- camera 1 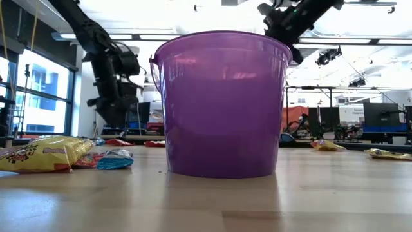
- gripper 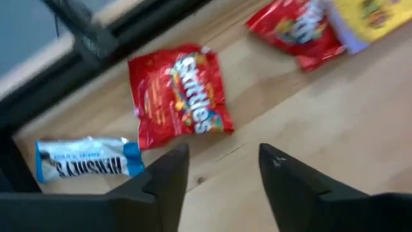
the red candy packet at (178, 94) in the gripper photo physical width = 68 millimetres
